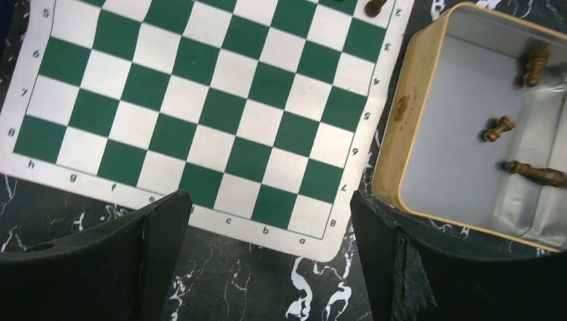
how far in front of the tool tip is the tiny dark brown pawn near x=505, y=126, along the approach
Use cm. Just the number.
12.7
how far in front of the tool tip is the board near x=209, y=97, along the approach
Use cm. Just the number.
14.2
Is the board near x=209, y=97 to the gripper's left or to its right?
left
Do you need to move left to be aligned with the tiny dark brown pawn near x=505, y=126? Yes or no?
No
